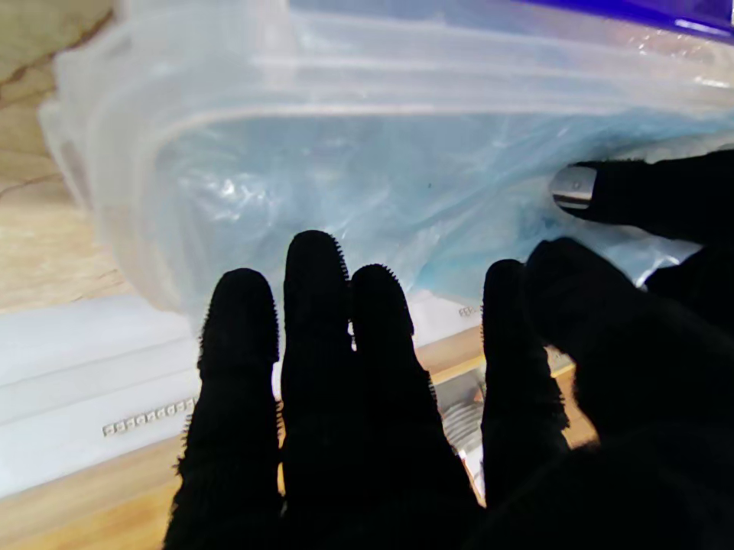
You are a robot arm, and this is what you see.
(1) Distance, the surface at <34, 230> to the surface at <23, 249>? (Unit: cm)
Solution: Roughly 2 cm.
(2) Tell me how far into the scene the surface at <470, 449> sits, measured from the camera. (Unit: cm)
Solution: That's 42 cm.
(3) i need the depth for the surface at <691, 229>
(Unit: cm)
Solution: Looks like 11 cm.
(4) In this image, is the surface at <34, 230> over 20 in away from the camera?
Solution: nope
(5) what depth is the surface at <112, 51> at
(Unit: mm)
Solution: Depth: 122 mm.
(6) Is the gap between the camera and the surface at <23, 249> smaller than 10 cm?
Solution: nope
